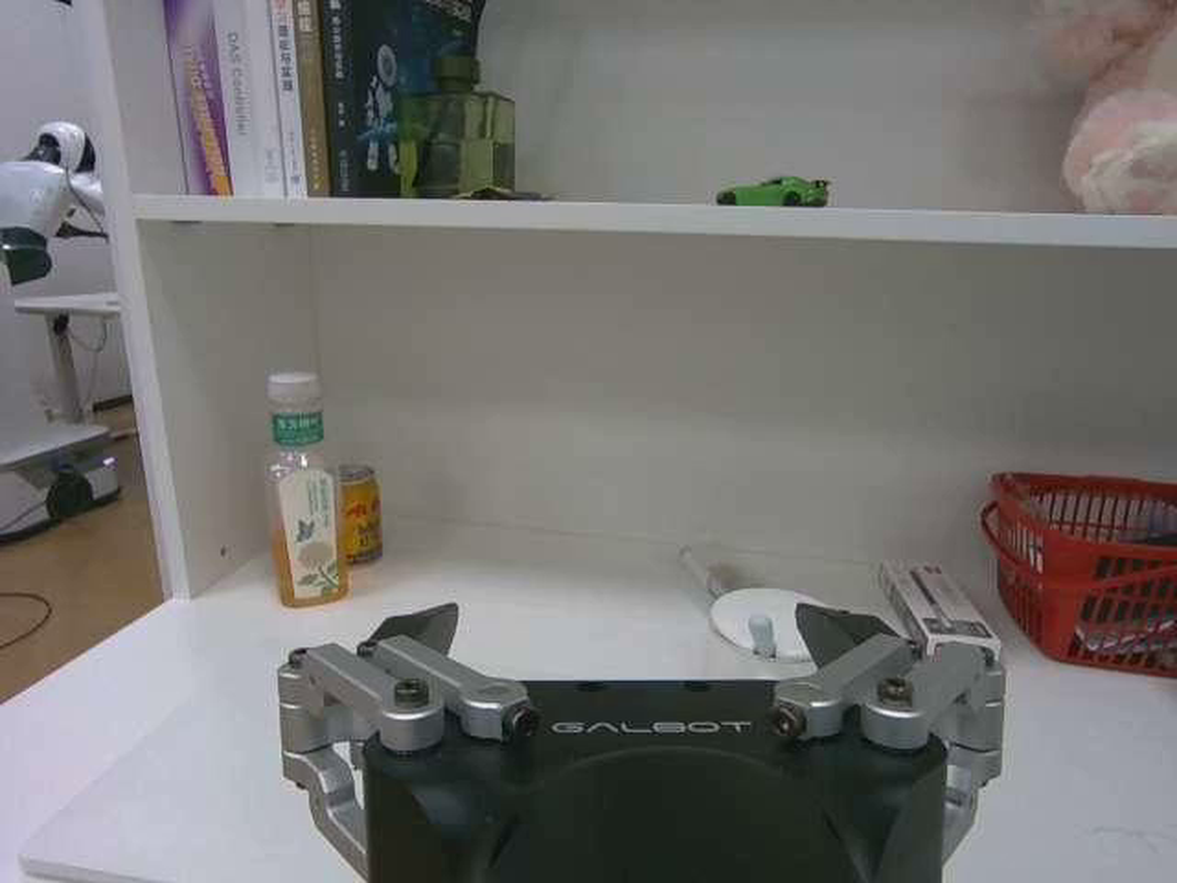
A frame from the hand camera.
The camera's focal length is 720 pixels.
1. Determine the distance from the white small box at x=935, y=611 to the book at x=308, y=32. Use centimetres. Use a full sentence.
The distance of the white small box at x=935, y=611 from the book at x=308, y=32 is about 68.8 centimeters.
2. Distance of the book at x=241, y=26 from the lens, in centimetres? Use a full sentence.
The camera's distance to the book at x=241, y=26 comes out to 55.2 centimeters.
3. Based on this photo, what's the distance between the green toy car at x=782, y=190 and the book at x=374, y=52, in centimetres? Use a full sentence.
In the real scene, the green toy car at x=782, y=190 and the book at x=374, y=52 are separated by 33.6 centimeters, point to point.
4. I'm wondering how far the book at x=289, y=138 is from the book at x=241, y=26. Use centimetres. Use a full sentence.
The actual distance between the book at x=241, y=26 and the book at x=289, y=138 is close to 8.8 centimeters.
